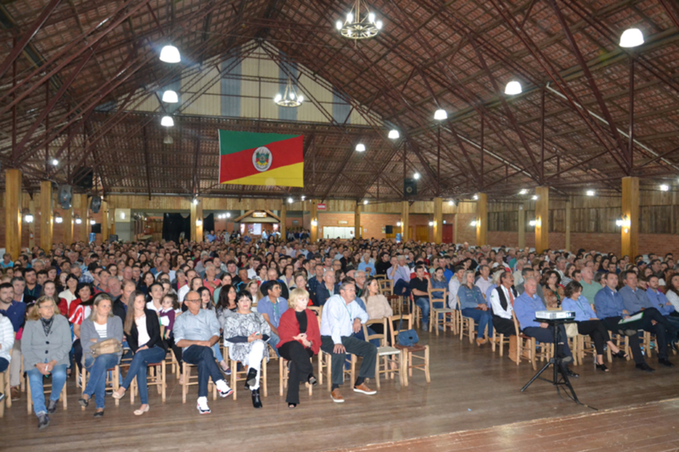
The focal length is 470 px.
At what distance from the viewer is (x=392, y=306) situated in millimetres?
11195

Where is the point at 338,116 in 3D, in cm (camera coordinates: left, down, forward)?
(5, -551, 2373)

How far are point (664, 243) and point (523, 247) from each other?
8.25 meters

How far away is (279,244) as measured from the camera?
18.6 meters

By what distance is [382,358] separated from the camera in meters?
6.81

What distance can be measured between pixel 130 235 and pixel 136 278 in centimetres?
2337

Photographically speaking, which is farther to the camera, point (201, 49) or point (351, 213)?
point (351, 213)

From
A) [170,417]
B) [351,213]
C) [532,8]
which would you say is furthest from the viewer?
[351,213]

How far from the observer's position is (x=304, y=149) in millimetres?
24344

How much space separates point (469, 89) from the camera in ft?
56.6

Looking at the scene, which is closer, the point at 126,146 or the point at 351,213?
the point at 126,146

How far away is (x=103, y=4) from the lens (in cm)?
1075

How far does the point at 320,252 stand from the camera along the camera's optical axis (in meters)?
15.1

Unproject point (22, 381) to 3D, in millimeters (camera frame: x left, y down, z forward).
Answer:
(3587, 1762, 5352)

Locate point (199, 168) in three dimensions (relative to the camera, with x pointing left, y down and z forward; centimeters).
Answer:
(715, -294, 2420)

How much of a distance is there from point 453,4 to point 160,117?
13588mm

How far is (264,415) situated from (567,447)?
9.02 ft

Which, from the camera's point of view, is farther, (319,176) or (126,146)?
(319,176)

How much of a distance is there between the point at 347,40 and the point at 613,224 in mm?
16706

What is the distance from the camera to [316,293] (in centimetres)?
807

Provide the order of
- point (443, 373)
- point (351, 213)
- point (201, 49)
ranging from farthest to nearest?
point (351, 213), point (201, 49), point (443, 373)

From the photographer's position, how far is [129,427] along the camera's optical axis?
171 inches

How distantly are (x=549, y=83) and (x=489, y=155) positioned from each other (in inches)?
313
